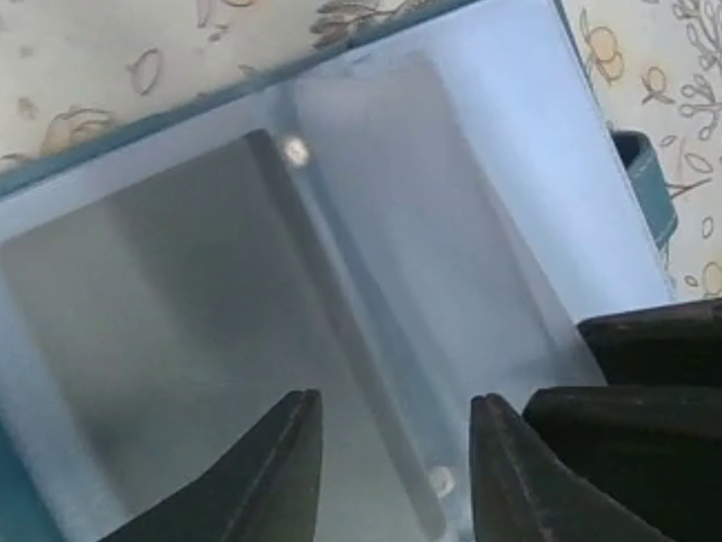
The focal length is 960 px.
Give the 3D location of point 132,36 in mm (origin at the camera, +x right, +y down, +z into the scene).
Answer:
(-40, -41, 170)

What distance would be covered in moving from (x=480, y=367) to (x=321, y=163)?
0.050 m

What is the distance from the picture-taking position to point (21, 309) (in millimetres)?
155

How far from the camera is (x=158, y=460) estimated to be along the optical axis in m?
0.165

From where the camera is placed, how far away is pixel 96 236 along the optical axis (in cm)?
16.1

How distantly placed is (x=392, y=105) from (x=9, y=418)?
8.4 centimetres

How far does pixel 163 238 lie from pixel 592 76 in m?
0.118

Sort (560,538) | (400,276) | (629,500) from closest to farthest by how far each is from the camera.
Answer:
(560,538), (629,500), (400,276)

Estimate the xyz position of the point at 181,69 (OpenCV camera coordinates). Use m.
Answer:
(-0.032, -0.036, 0.174)

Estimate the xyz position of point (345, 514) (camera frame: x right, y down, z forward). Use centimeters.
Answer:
(-0.3, 4.7, 18.4)

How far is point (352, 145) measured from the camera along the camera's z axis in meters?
0.178

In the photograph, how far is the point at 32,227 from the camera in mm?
155

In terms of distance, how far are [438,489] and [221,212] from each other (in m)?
0.073

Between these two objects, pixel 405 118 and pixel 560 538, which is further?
pixel 405 118

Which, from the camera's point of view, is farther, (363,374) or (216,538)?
(363,374)

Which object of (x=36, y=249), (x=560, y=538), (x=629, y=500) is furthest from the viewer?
(x=36, y=249)

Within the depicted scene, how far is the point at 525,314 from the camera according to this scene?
0.157 m

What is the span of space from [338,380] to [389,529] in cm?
3.2

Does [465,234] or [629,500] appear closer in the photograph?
[629,500]

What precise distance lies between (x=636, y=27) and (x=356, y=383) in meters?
0.123

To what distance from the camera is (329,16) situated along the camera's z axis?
19.3 cm

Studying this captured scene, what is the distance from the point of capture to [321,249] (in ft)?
0.606

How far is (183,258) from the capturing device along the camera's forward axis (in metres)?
0.170
